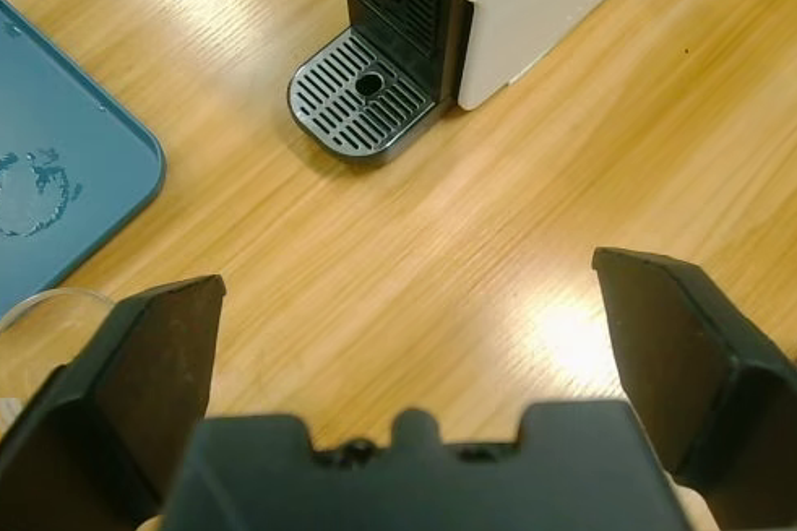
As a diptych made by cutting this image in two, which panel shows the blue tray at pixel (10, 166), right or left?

Left.

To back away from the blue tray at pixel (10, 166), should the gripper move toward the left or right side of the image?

Right.

